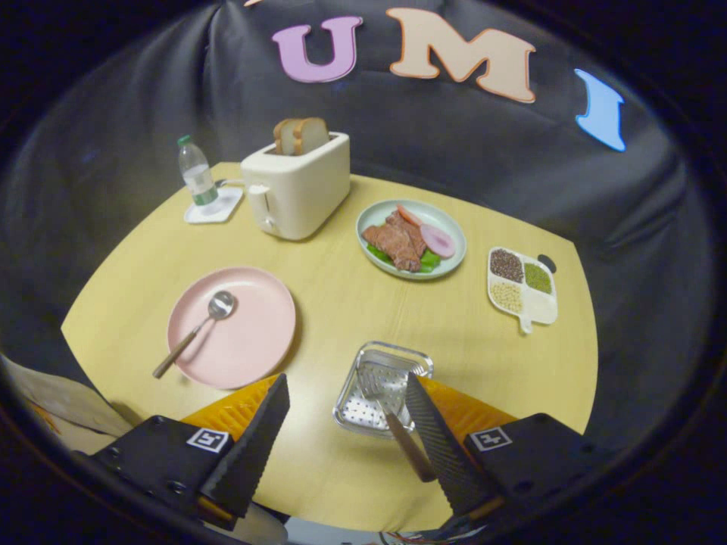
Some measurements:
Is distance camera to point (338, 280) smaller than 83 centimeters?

yes

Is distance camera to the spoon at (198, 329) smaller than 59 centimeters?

yes

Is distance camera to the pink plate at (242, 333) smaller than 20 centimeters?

no

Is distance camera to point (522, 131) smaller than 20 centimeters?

no

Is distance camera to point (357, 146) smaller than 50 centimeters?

no

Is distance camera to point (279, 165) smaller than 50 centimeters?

yes

